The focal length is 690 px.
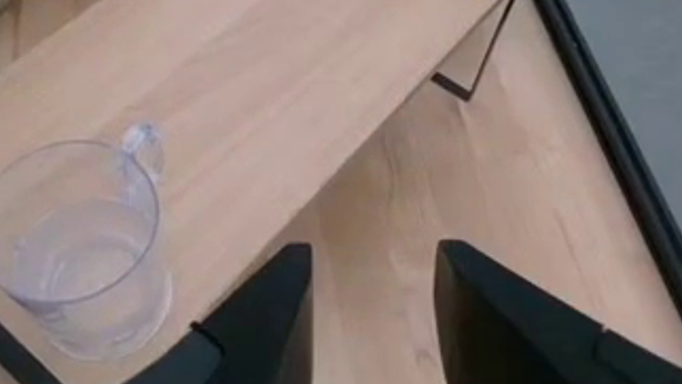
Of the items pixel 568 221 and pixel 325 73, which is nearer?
pixel 325 73

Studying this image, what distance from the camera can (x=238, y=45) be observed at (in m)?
0.430

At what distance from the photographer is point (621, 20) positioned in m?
1.860

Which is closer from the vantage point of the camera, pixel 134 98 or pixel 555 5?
pixel 134 98

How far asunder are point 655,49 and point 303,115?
167.1 cm

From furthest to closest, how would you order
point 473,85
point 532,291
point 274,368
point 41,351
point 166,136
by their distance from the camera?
1. point 473,85
2. point 166,136
3. point 41,351
4. point 532,291
5. point 274,368

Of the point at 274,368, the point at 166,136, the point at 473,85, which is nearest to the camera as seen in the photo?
the point at 274,368

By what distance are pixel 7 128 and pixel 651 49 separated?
1.780 metres

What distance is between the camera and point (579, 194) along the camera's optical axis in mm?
577

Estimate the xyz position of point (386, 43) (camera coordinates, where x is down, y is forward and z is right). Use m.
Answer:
(-0.097, 0.444, 0.029)

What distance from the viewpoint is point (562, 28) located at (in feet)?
2.119

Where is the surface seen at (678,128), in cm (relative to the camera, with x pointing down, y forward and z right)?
(-15.5, 168.3, 81.1)

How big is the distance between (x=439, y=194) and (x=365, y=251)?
0.270 ft

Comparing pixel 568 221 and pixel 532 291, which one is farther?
pixel 568 221

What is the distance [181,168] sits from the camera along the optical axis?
1.253 ft

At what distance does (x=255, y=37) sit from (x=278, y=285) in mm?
369

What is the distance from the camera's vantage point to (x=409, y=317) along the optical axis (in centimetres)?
51.0

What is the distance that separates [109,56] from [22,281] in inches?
6.00

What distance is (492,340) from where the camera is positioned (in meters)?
0.082

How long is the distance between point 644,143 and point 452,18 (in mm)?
1350

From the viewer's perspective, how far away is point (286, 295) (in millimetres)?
84

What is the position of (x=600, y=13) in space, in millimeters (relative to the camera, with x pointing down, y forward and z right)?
(-483, 1863, 699)

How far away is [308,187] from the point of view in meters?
0.385
